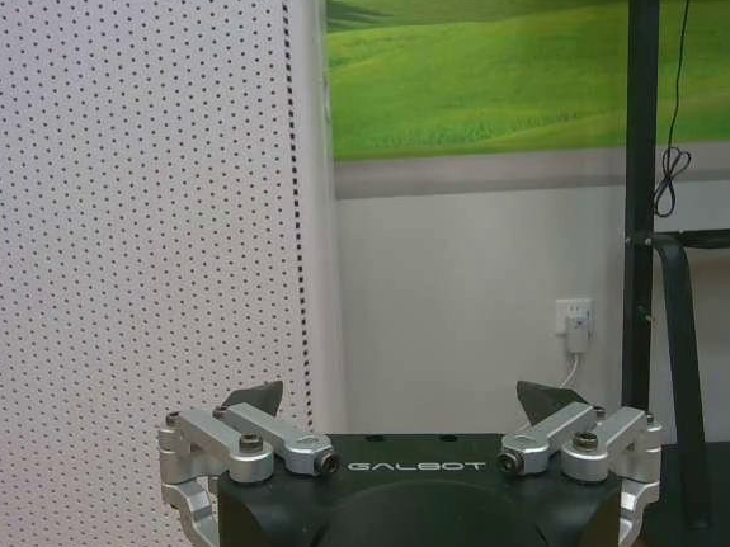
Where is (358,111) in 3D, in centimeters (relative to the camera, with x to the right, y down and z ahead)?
(-1.2, -32.0, 87.4)

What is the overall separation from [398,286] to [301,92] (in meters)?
0.519

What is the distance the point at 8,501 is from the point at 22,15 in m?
0.537

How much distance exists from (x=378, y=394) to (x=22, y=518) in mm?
611

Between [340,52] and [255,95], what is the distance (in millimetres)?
478

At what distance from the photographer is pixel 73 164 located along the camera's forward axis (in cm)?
46.3

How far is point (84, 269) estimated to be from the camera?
480mm

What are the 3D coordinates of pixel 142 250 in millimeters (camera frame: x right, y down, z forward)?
(-241, -25, 479)

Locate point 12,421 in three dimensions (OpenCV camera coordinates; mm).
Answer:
(-405, 171, 502)

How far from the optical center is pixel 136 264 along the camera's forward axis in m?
0.481

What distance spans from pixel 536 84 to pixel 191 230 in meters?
0.726

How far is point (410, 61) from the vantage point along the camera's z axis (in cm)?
86.2

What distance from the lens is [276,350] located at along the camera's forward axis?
1.631 feet

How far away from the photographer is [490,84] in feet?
2.836

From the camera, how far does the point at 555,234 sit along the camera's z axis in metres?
0.898

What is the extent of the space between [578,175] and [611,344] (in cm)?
35.6

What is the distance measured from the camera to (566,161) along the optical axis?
88.0 cm

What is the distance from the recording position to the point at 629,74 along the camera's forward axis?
30.76 inches
